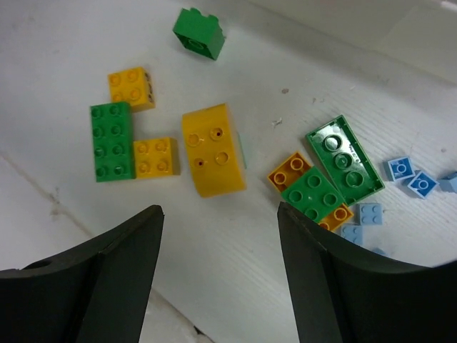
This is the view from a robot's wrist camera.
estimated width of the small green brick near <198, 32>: 4 cm.
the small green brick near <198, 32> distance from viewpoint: 21 cm.
